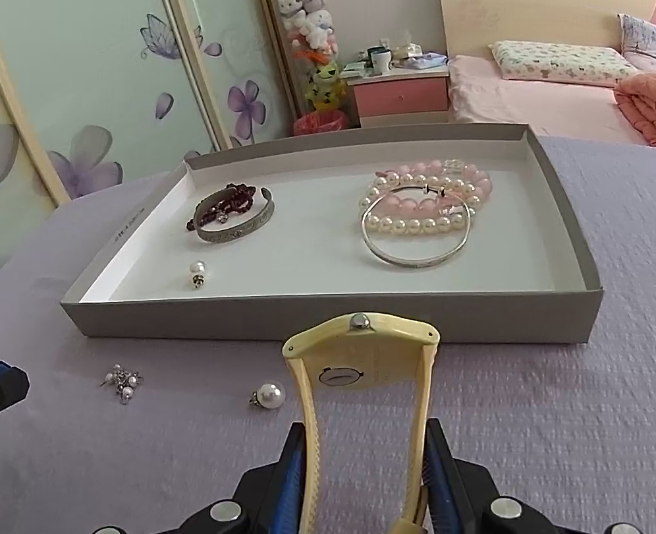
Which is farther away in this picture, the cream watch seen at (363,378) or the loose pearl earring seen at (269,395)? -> The loose pearl earring.
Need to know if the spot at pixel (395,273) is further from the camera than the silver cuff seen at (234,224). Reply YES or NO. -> NO.
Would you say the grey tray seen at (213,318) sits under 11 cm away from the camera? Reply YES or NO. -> NO.
